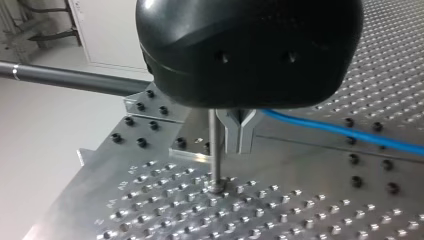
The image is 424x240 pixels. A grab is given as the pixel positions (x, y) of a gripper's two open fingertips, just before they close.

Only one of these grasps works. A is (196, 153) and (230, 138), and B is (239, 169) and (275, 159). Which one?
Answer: A

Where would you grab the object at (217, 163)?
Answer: [[197, 151], [234, 147]]

